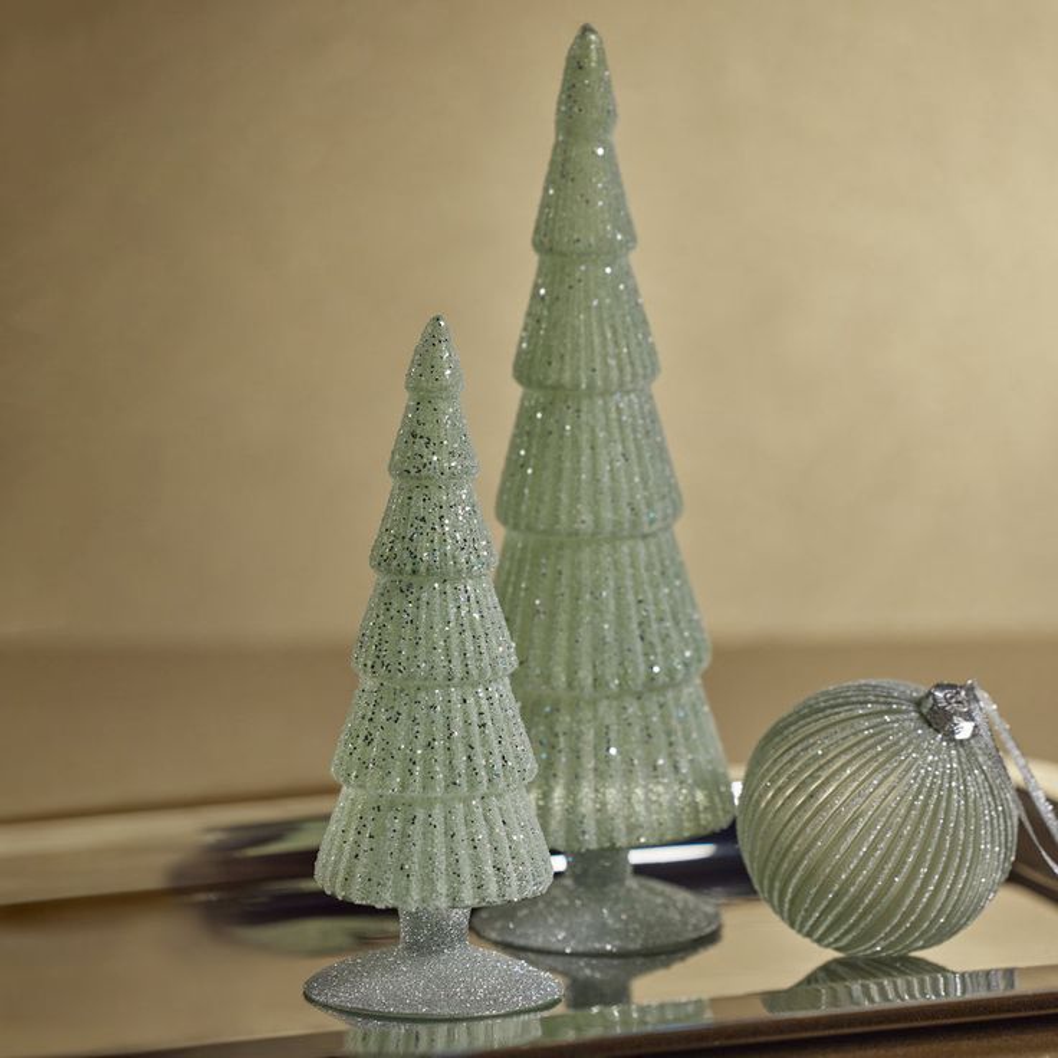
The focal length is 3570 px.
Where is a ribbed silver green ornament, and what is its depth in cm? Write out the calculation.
Position in the image: (433, 736)
Opposite edges: (416, 1035), (439, 316)
Apparent size = sqrt((439 - 416)^2 + (1035 - 316)^2) = 719 px
Physical size: about 20.0 cm
Distance from the camera = focal length * physical size / apparent size = 3570 * 20.0 / 719 = 99.3 cm
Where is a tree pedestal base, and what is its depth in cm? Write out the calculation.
Position in the image: (431, 975)
Opposite edges: (311, 978), (561, 986)
Apparent size = sqrt((561 - 311)^2 + (986 - 978)^2) = 250 px
Physical size: about 7.1 cm
Distance from the camera = focal length * physical size / apparent size = 3570 * 7.1 / 250 = 101.4 cm
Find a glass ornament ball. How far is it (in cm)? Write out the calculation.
Position in the image: (876, 818)
Opposite edges: (743, 858), (1008, 778)
Apparent size = sqrt((1008 - 743)^2 + (858 - 778)^2) = 277 px
Physical size: about 8.1 cm
Distance from the camera = focal length * physical size / apparent size = 3570 * 8.1 / 277 = 104.4 cm
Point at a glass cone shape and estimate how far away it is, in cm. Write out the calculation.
Position in the image: (598, 558)
Opposite edges: (577, 40), (620, 946)
Apparent size = sqrt((620 - 577)^2 + (946 - 40)^2) = 907 px
Physical size: about 27.3 cm
Distance from the camera = focal length * physical size / apparent size = 3570 * 27.3 / 907 = 107.5 cm
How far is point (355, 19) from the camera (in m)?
1.39
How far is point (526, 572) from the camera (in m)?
1.08
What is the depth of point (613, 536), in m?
1.07
